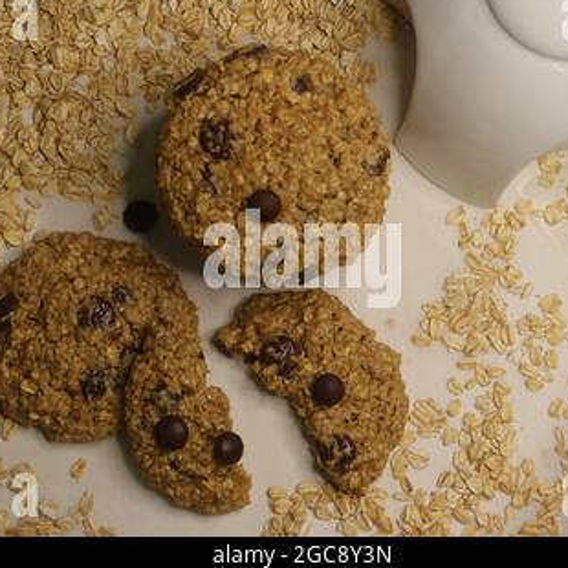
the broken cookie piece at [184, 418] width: 0.033 m.
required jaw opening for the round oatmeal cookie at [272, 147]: 0.070 m.
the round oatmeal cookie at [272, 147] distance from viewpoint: 0.513 m.
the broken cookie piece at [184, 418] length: 0.070 m.
